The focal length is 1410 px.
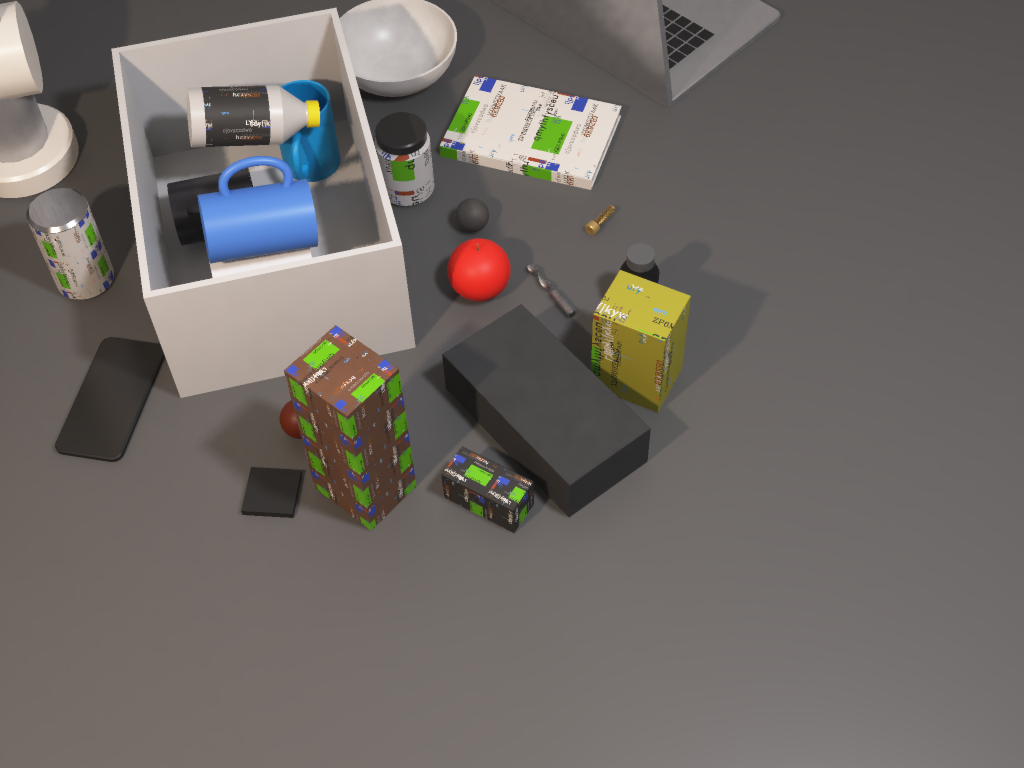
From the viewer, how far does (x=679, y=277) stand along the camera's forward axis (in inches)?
63.09

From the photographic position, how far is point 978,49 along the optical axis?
1814 millimetres

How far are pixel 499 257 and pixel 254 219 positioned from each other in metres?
0.271

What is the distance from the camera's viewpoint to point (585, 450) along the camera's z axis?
1.393 metres

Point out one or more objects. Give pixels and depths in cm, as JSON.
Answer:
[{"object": "bowl", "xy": [398, 45], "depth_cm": 183.5}, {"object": "jar", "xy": [405, 158], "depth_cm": 160.9}]

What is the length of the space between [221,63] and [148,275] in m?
0.363

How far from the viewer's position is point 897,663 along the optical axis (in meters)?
1.321

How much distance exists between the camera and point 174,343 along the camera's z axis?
1.447m

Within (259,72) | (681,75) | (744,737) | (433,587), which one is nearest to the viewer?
(744,737)

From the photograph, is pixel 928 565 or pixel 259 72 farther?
pixel 259 72

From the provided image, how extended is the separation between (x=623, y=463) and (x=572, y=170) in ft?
1.401

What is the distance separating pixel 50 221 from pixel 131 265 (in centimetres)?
13.9

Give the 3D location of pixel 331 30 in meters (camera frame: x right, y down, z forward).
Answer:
(-0.212, -0.414, 1.647)

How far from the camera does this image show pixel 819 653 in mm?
1328

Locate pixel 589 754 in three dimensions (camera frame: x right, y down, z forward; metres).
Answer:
(0.070, 0.336, 1.276)

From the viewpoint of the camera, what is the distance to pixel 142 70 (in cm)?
162.5

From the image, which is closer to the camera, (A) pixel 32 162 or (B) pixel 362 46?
(A) pixel 32 162

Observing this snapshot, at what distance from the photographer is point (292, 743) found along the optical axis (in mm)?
1289
